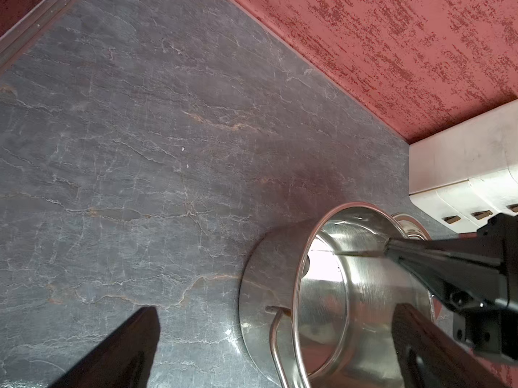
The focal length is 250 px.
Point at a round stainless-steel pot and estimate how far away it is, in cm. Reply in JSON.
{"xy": [323, 289], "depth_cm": 47.8}
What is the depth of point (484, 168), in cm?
57.3
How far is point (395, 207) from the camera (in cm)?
66.9
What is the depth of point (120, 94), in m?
0.383
